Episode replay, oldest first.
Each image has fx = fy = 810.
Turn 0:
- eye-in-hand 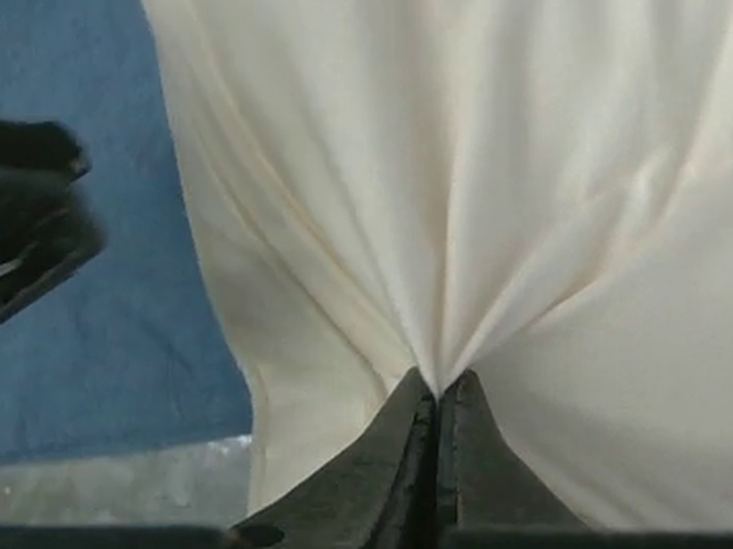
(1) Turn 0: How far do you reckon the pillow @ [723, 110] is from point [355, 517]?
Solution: About 20.2 centimeters
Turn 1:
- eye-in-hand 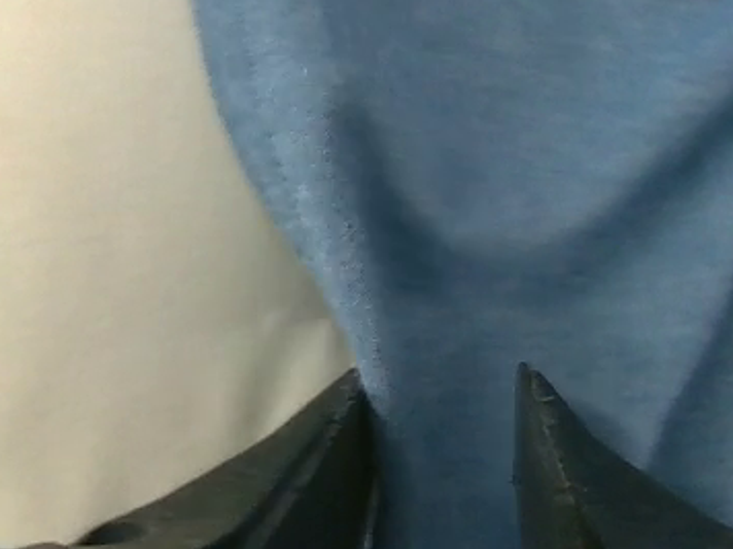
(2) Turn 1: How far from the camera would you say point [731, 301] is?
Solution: About 15.3 centimeters
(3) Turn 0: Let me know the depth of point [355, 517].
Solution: About 8.2 centimeters
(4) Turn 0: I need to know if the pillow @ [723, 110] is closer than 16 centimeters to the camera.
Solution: No
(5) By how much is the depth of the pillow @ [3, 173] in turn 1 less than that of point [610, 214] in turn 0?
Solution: 9.8 centimeters
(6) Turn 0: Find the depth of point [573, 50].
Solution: About 23.6 centimeters
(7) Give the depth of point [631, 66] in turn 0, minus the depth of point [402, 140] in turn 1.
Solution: 8.9 centimeters
